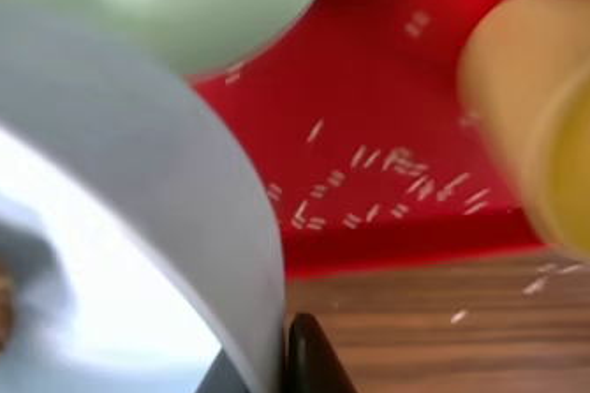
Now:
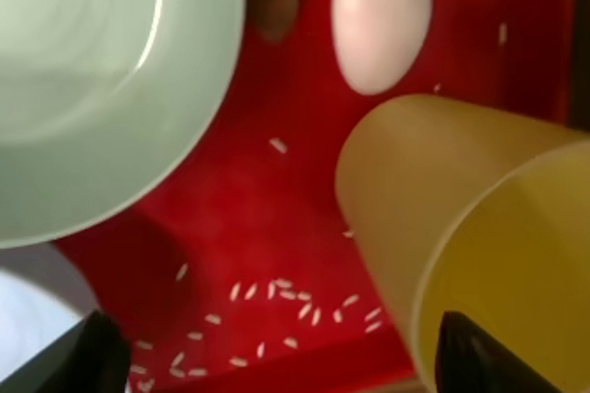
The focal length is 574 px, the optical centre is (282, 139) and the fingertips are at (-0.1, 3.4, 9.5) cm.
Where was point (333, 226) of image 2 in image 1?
[451, 111]
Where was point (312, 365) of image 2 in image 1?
[417, 233]
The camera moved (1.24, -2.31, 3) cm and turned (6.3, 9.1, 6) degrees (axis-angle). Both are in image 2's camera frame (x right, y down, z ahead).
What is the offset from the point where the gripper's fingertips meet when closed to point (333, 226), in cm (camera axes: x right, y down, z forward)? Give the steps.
In image 1: (451, 111)
Lens distortion: small
Corrected for the turn = (451, 111) rotated by (-6.3, -9.1, -6) degrees = (355, 162)
Parallax in y = 162 − 226 = -64 px
Pixels from centre = 162 − 139 = 23 px
Depth = (focal length × move down − pixels from centre × move ahead) ÷ parallax = (574 × (-2.31) − 23 × 3) ÷ (-64) = (-1325.94 − 69) ÷ (-64) = -1394.94 ÷ (-64) = 21.8 cm
Right of the camera = (x − centre x) × depth ÷ focal length = (333 − 282) × 21.8 ÷ 574 = 1.9 cm
Down from the camera = (y − centre y) × depth ÷ focal length = (226 − 139) × 21.8 ÷ 574 = 3.3 cm
Offset = (right, down, depth) − fingertips = (1.9, 3.3, 21.8) − (-0.1, 3.4, 9.5) = (2.0, -0.1, 12.3) cm
Between the fingers? no
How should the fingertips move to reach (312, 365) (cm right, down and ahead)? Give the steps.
In image 1: (417, 233)
Lens distortion: small
Corrected for the turn = (417, 233) rotated by (-6.3, -9.1, -6) degrees = (338, 286)
Parallax in y = 286 − 365 = -79 px
Pixels from centre = 286 − 139 = 147 px
Depth = (focal length × move down − pixels from centre × move ahead) ÷ parallax = (574 × (-2.31) − 147 × 3) ÷ (-79) = (-1325.94 − 441) ÷ (-79) = -1766.94 ÷ (-79) = 22.4 cm
Right of the camera = (x − centre x) × depth ÷ focal length = (312 − 282) × 22.4 ÷ 574 = 1.2 cm
Down from the camera = (y − centre y) × depth ÷ focal length = (365 − 139) × 22.4 ÷ 574 = 8.8 cm
Offset = (right, down, depth) − fingertips = (1.2, 8.8, 22.4) − (-0.1, 3.4, 9.5) = (1.3, 5.4, 12.9) cm
Between the fingers? no
